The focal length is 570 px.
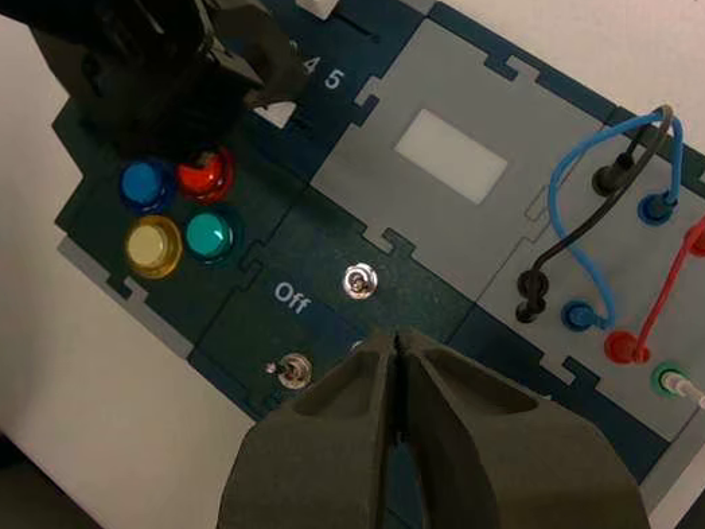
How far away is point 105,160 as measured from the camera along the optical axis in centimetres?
31.1

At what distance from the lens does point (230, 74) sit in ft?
0.526

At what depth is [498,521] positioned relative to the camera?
0.069 meters

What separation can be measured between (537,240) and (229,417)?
233mm

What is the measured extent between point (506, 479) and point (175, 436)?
35.5 centimetres

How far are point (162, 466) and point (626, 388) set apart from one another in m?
0.296

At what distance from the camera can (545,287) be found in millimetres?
251

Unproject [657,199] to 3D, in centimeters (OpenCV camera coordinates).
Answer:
(13.0, -2.8, 24.1)

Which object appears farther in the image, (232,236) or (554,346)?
(232,236)

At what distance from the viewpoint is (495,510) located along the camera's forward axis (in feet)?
0.227

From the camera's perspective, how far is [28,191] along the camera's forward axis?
426 mm

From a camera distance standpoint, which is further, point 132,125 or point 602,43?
point 602,43

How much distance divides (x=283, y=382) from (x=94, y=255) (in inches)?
4.96

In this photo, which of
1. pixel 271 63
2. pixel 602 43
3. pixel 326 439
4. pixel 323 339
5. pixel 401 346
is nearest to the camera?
pixel 326 439

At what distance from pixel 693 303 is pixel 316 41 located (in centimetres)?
21.3

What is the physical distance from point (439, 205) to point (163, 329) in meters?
0.154

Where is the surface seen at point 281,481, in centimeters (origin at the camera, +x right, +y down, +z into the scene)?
(-0.9, 2.7, 7.2)

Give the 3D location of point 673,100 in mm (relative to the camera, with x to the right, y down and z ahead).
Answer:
(187, -96, 326)

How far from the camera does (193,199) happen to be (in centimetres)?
29.5

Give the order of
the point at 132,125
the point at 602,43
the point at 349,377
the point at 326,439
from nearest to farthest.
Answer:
the point at 326,439
the point at 349,377
the point at 132,125
the point at 602,43

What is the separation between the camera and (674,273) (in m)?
0.233

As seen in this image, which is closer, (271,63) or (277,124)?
(271,63)

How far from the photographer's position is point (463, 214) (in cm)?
26.5
